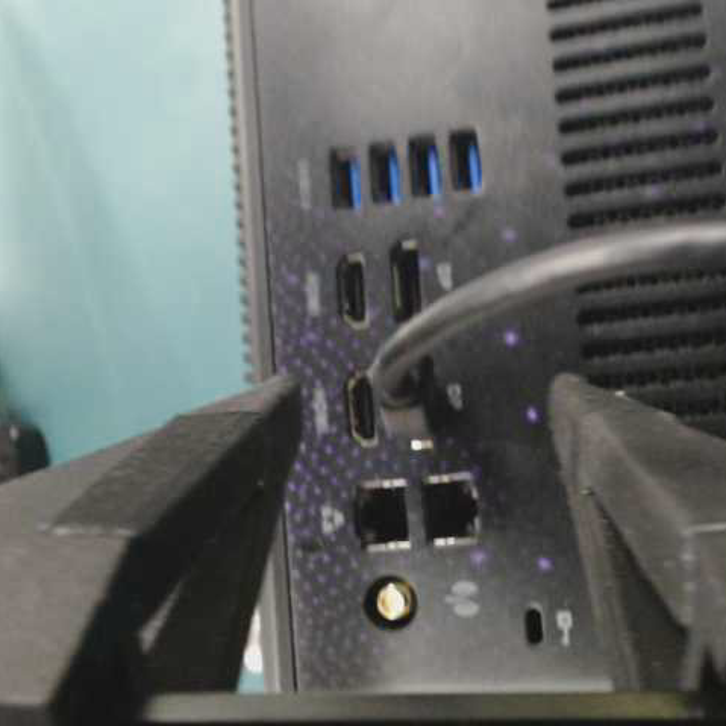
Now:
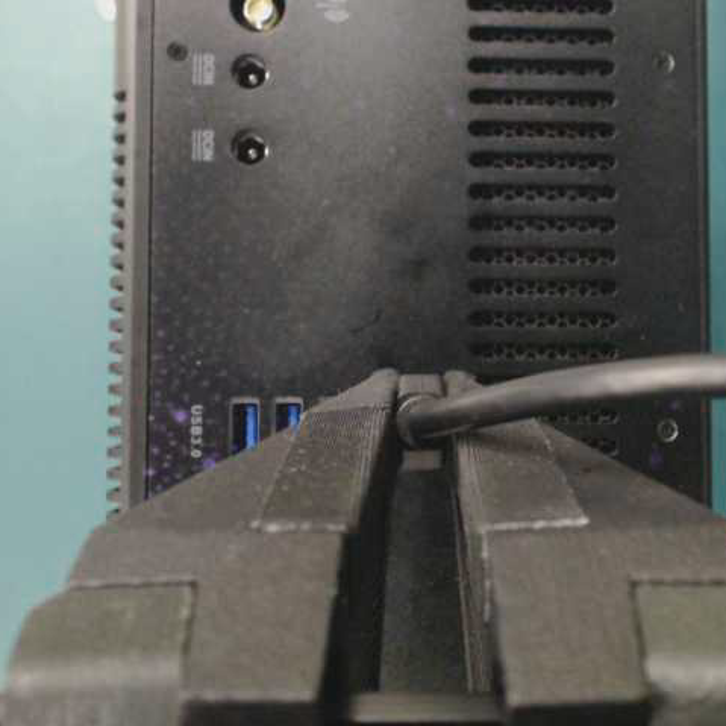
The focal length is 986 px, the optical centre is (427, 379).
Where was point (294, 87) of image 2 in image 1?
out of view
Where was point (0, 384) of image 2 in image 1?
[227, 318]
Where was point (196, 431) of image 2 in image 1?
[304, 183]
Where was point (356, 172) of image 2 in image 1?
out of view
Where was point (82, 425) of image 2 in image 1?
hidden
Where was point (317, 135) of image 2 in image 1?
out of view
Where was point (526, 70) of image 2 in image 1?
out of view
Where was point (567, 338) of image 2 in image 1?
[652, 36]
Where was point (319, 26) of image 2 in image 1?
out of view
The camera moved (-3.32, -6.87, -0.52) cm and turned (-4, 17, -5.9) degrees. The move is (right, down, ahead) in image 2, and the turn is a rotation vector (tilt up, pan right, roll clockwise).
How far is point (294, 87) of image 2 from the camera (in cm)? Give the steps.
Same point in image 1: out of view, so can't triangulate
Depth by eye ≈ 19.0 cm
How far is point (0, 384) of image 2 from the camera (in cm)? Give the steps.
Same point in image 1: (227, 318)
Lens distortion: small
With the camera's turn undone = (227, 318) rotated by (4, -17, 5.9) degrees = (-98, 198)
Parallax in y = 198 − 384 = -186 px
Pixels from centre = 198 − 379 = -181 px
Depth = (focal length × move down − pixels from centre × move ahead) ÷ parallax = (986 × (-6.87) − (-181) × (-0.52)) ÷ (-186) = (-6773.82 − 94.12) ÷ (-186) = -6867.94 ÷ (-186) = 36.9 cm
